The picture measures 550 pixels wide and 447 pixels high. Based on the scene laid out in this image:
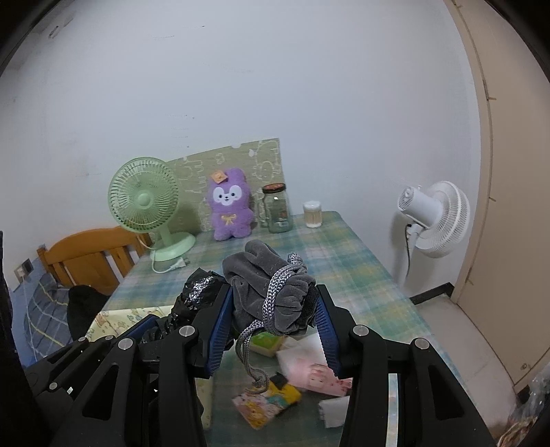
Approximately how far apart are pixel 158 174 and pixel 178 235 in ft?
0.880

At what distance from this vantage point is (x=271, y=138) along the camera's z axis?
63.1 cm

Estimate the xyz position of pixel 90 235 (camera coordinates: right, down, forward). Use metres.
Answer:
(-0.808, -0.008, 0.681)

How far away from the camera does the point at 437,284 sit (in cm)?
101.5

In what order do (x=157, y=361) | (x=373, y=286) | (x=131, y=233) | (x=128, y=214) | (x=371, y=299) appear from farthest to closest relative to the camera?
(x=131, y=233)
(x=128, y=214)
(x=373, y=286)
(x=371, y=299)
(x=157, y=361)

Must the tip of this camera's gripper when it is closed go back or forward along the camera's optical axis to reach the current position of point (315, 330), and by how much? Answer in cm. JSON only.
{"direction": "forward", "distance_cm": 18.1}

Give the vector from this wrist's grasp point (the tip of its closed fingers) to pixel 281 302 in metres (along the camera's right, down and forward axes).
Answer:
(0.003, -0.005, -0.030)

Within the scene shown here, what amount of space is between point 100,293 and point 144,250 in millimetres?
404

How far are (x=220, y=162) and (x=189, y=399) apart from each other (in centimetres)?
69.3

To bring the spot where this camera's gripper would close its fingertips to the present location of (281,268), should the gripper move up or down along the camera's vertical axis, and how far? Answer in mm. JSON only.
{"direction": "up", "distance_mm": 20}

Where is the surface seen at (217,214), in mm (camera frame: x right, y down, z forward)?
(-171, -69, 634)

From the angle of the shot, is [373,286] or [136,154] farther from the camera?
[136,154]

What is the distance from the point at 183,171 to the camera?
653 mm

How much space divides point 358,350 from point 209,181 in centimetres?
69.7

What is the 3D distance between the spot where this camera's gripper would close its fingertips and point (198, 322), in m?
0.057

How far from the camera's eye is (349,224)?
777 mm

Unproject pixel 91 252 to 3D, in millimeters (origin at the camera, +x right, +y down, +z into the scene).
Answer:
(-845, 71, 717)

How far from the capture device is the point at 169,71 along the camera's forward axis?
1.596ft

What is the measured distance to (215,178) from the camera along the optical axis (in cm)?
63.8

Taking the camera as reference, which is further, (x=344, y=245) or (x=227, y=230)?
(x=227, y=230)

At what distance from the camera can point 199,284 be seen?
136 mm

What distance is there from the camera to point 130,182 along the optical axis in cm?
45.2

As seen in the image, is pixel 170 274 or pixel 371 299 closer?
pixel 371 299

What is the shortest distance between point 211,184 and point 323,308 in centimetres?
62.5

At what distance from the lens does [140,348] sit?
0.216 feet

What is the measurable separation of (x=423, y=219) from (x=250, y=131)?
2.119 feet

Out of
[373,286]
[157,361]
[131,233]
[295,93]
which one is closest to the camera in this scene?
[157,361]
